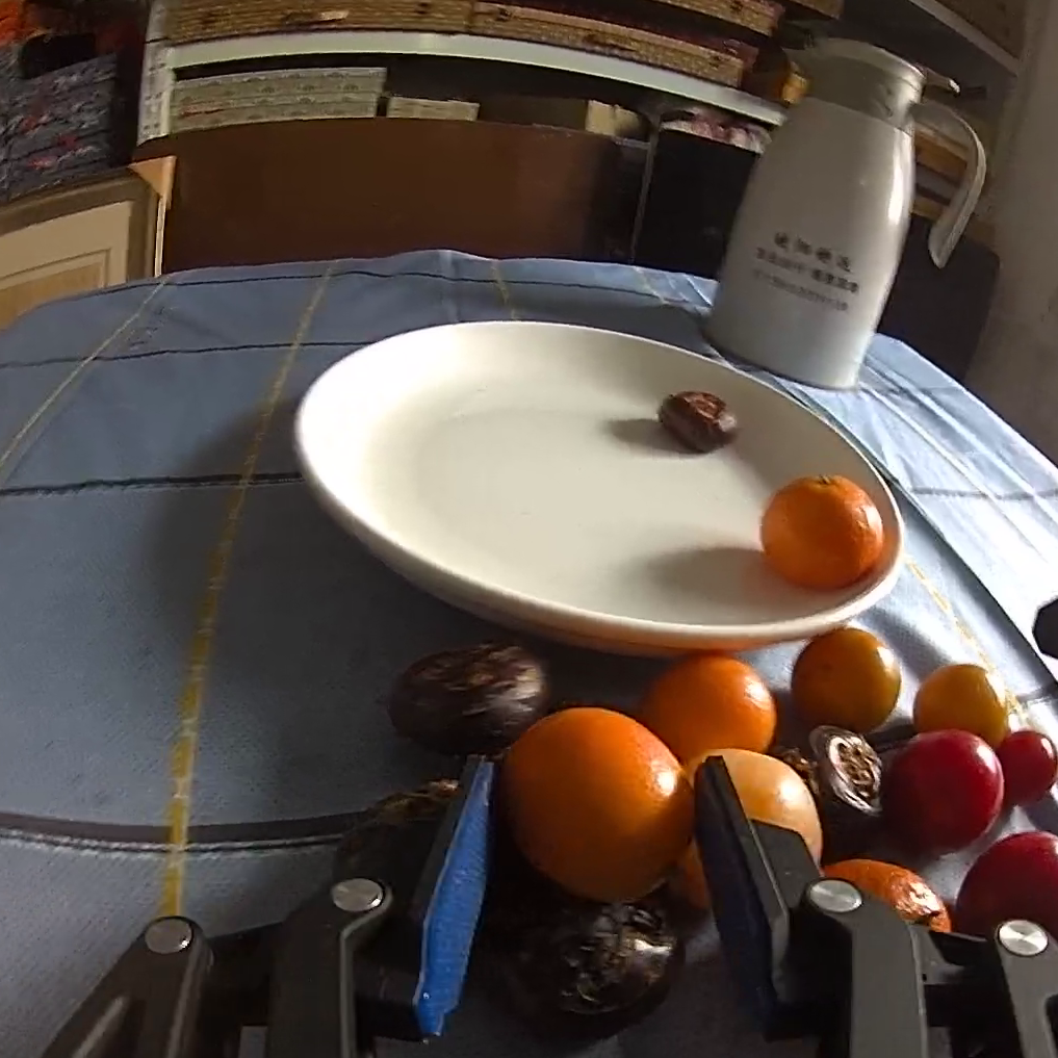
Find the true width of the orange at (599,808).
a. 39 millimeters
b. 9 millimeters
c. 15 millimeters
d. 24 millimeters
a. 39 millimeters

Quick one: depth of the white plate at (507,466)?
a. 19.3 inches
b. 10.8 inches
b. 10.8 inches

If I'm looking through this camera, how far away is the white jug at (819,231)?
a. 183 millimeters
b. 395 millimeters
b. 395 millimeters

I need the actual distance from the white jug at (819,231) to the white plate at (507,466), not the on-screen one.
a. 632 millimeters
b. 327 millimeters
b. 327 millimeters

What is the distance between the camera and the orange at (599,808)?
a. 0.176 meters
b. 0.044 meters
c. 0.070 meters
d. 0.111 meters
d. 0.111 meters

